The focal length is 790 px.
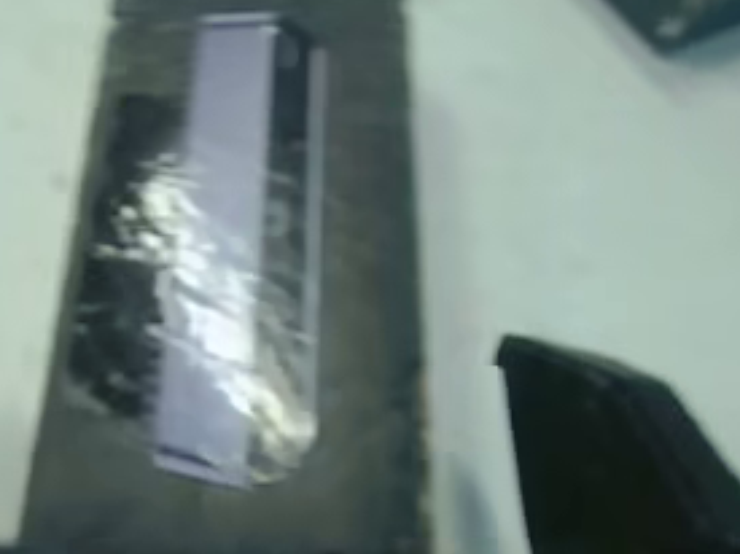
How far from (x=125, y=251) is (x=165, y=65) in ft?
0.125

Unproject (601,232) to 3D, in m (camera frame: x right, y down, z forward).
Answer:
(0.048, -0.008, 0.186)

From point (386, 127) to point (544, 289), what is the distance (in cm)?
5.5

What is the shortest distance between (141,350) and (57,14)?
115 mm

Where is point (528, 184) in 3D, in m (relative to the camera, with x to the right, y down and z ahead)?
(0.033, -0.019, 0.188)

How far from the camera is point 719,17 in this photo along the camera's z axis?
211 mm

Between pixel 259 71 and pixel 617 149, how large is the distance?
3.66 inches

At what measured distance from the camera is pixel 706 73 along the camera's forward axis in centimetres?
21.6

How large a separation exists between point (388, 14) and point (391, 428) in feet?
0.265

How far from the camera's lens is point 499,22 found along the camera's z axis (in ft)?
0.695

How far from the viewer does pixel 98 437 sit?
0.099 meters

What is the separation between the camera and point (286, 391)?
0.108 meters

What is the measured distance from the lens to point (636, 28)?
0.213 metres

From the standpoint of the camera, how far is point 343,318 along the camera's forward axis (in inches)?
4.59

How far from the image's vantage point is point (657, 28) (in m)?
0.209

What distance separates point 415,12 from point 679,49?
2.41 inches

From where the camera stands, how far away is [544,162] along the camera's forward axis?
0.192 meters

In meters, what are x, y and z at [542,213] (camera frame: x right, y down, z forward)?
(0.035, -0.013, 0.185)
